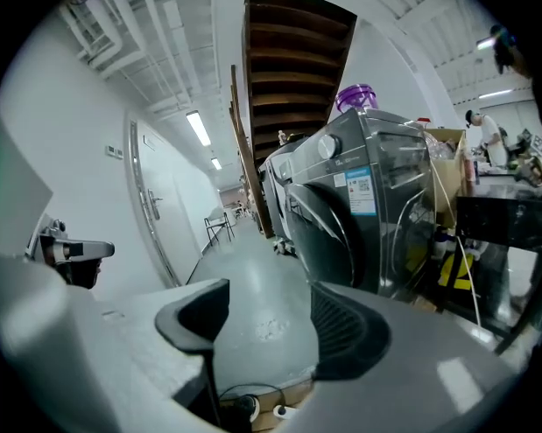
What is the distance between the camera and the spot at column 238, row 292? 40.1 inches.
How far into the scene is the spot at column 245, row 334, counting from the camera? Roughly 23.6 inches.
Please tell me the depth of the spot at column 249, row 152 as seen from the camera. It's about 78.6 inches away.
